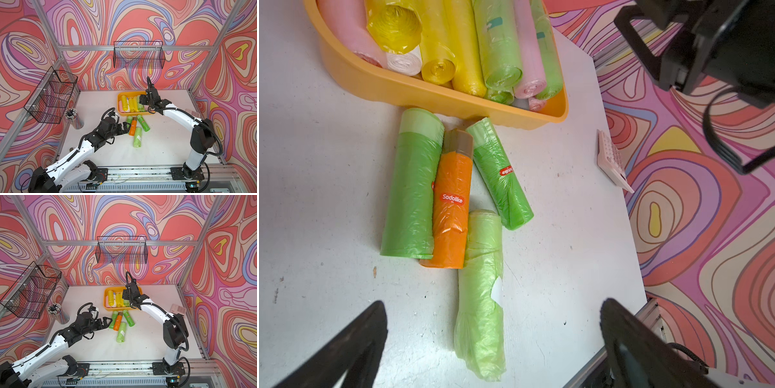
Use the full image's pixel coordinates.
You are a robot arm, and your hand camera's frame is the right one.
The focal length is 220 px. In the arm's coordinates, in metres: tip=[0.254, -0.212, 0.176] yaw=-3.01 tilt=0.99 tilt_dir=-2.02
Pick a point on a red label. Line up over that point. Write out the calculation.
Red label: at (508, 170)
Spot straight below the gripper: (386, 287)
Offset right in the image ~ 0.125 m
Offset up in the image ~ 0.134 m
Image right, in the arm's axes = (cos(yaw), sin(yaw)) = (cos(-3.01), sin(-3.01)) = (-0.991, -0.131)
Image up, in the arm's axes = (-sin(yaw), cos(yaw)) = (0.131, -0.991)
Move = offset right * image right + offset up * image up = 0.125 * (-0.991, -0.131) + 0.134 * (0.131, -0.991) = (-0.106, -0.149) m
New position = tip + move = (0.254, -0.212) + (-0.106, -0.149) = (0.148, -0.361) m
Length of the move = sqrt((-0.106)**2 + (-0.149)**2) = 0.183 m
Already lined up (within 0.02 m)? 0.183 >= 0.02, so no
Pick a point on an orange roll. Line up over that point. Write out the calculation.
Orange roll: at (451, 201)
Spot straight below the gripper: (386, 287)
Offset right in the image ~ 0.043 m
Offset up in the image ~ 0.080 m
Image right, in the arm's axes = (cos(yaw), sin(yaw)) = (cos(-3.01), sin(-3.01)) = (-0.991, -0.131)
Image up, in the arm's axes = (-sin(yaw), cos(yaw)) = (0.131, -0.991)
Move = offset right * image right + offset up * image up = 0.043 * (-0.991, -0.131) + 0.080 * (0.131, -0.991) = (-0.032, -0.085) m
New position = tip + move = (0.254, -0.212) + (-0.032, -0.085) = (0.222, -0.297) m
Length of the move = sqrt((-0.032)**2 + (-0.085)**2) = 0.091 m
Already lined up (within 0.02 m)? 0.091 >= 0.02, so no
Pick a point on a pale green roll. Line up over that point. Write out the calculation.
Pale green roll: at (480, 295)
Spot straight below the gripper: (386, 287)
Offset right in the image ~ 0.082 m
Offset up in the image ~ -0.009 m
Image right, in the arm's axes = (cos(yaw), sin(yaw)) = (cos(-3.01), sin(-3.01)) = (-0.991, -0.131)
Image up, in the arm's axes = (-sin(yaw), cos(yaw)) = (0.131, -0.991)
Move = offset right * image right + offset up * image up = 0.082 * (-0.991, -0.131) + (-0.009) * (0.131, -0.991) = (-0.082, -0.002) m
New position = tip + move = (0.254, -0.212) + (-0.082, -0.002) = (0.172, -0.214) m
Length of the move = sqrt((-0.082)**2 + (-0.002)**2) = 0.082 m
Already lined up (within 0.02 m)? 0.082 >= 0.02, so no
